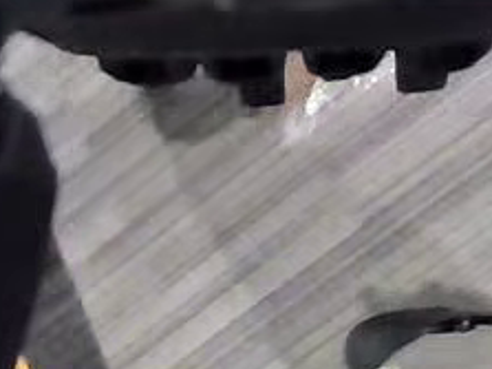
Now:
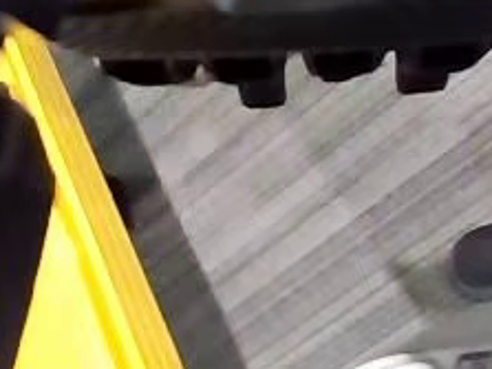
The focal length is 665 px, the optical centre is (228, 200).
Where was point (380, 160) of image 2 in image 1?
[279, 246]
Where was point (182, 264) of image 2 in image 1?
[81, 348]
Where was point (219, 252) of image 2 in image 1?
[121, 337]
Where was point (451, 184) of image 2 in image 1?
[345, 273]
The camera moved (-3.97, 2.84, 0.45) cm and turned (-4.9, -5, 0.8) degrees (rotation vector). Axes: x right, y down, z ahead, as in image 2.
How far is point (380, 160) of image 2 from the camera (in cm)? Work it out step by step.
Same point in image 1: (279, 246)
Lens distortion: small
Without the rotation = (279, 246) rotated by (4.9, 5, -0.8) degrees = (338, 188)
Shift in x = 338 - 380 = -42 px
Pixels from centre = 338 - 228 = 110 px
Depth = (focal length * move right - pixels from centre * move ahead) / shift = (665 * (-3.97) - 110 * 0.45) / (-42) = (-2640.05 - 49.5) / (-42) = -2689.55 / (-42) = 64.0 cm
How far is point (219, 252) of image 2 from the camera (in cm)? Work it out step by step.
Same point in image 1: (121, 337)
Lens distortion: small
Without the rotation = (121, 337) rotated by (4.9, 5, -0.8) degrees = (182, 279)
Shift in x = 182 - 219 = -37 px
Pixels from centre = 182 - 228 = -46 px
Depth = (focal length * move right - pixels from centre * move ahead) / shift = (665 * (-3.97) - (-46) * 0.45) / (-37) = (-2640.05 - (-20.7)) / (-37) = -2619.35 / (-37) = 70.8 cm
